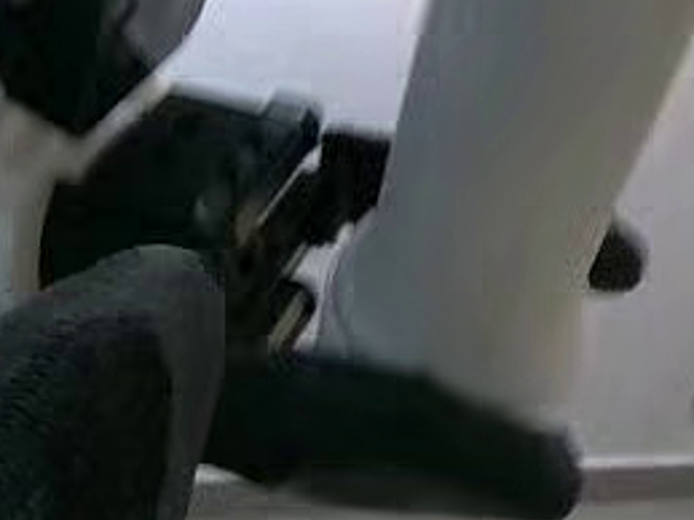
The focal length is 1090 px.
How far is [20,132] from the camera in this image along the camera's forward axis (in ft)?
0.643

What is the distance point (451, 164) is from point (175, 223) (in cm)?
6.3

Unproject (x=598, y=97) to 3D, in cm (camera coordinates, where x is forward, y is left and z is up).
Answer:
(16.9, -4.0, 2.6)

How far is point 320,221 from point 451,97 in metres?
0.087

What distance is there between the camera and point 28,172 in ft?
0.662

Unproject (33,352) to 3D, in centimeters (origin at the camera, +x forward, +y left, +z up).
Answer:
(7.7, 2.1, -0.6)

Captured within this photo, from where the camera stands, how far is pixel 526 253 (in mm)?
182

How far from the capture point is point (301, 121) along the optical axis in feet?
0.814

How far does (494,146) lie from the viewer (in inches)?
6.87

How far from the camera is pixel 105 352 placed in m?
0.079

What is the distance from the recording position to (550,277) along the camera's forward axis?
18.6cm

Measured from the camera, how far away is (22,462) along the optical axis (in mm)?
70

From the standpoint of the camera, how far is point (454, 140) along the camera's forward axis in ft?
0.581

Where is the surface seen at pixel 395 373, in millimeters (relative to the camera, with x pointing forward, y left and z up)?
(193, -9, -19)
